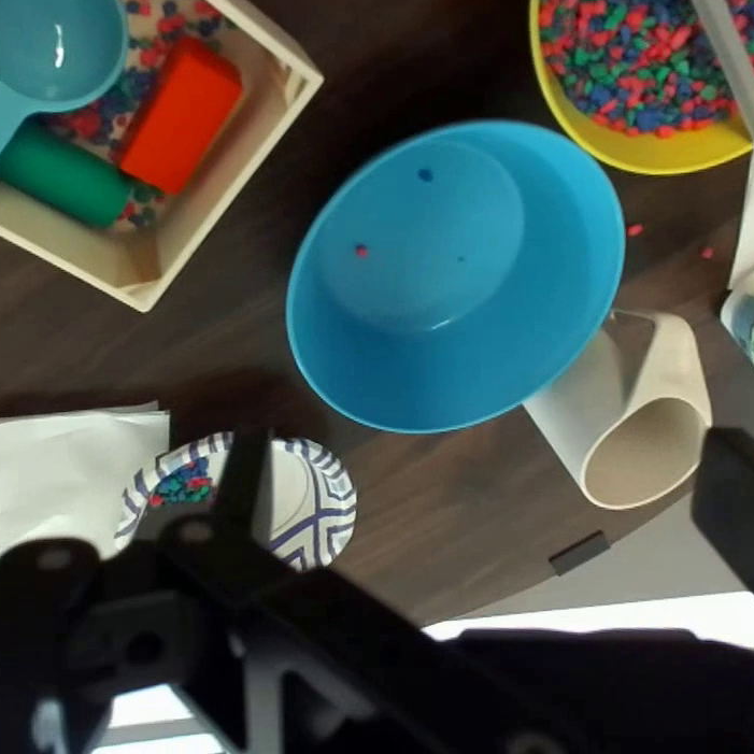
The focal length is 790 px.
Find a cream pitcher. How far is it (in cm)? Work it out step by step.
Position in the image: (577, 399)
Endpoints: (570, 477), (697, 346)
Apparent size = sqrt((697 - 570)^2 + (477 - 346)^2) = 182 px
Physical size ≈ 10.2 cm
Distance = focal length * physical size / apparent size = 790 * 10.2 / 182 = 44.3 cm
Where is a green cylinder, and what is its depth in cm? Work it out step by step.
Position in the image: (66, 172)
Endpoints: (49, 204), (79, 147)
Apparent size = sqrt((79 - 49)^2 + (204 - 147)^2) = 64 px
Physical size ≈ 2.9 cm
Distance = focal length * physical size / apparent size = 790 * 2.9 / 64 = 35.8 cm
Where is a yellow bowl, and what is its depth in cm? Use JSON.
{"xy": [639, 156], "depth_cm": 37.8}
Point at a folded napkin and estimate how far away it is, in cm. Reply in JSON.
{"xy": [53, 470], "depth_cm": 46.3}
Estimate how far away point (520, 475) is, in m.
0.591
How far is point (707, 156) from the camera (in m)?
0.382
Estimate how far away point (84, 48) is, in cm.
32.0
